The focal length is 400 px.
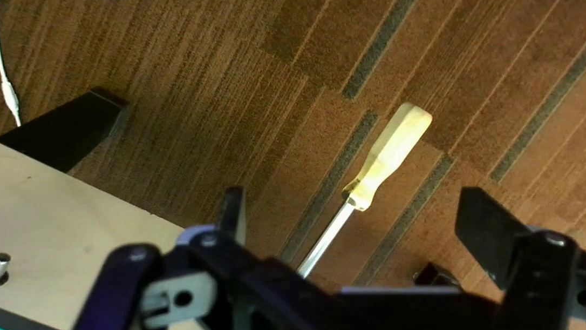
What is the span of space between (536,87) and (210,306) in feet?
4.695

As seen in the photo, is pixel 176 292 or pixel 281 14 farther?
pixel 281 14

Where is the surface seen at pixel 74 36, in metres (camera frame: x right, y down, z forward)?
(-0.617, -0.362, 1.087)

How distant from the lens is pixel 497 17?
1.185 meters

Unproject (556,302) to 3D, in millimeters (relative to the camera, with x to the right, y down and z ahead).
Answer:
(56, 29, 87)

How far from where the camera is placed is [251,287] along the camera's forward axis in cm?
8.9

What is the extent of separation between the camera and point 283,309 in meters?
0.082

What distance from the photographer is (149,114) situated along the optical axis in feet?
3.883

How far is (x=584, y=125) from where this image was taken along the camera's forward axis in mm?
1344

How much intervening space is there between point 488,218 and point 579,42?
1.416 meters

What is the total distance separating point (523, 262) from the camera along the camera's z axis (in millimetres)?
101

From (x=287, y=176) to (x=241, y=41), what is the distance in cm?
44.7

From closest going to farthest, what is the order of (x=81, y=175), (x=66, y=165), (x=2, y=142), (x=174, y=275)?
1. (x=174, y=275)
2. (x=2, y=142)
3. (x=66, y=165)
4. (x=81, y=175)

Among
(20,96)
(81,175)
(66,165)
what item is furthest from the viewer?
(81,175)

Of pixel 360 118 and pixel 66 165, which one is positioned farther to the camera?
pixel 360 118

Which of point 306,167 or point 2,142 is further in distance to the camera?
point 306,167

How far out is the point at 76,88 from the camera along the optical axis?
3.717 ft

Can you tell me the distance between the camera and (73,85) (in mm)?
1129

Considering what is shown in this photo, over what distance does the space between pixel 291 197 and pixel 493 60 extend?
0.758 m

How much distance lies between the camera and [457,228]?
0.161m

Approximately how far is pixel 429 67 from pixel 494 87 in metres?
0.226

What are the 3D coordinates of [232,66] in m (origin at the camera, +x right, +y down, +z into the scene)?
(-0.180, -0.293, 1.159)

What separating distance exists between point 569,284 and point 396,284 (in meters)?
1.518
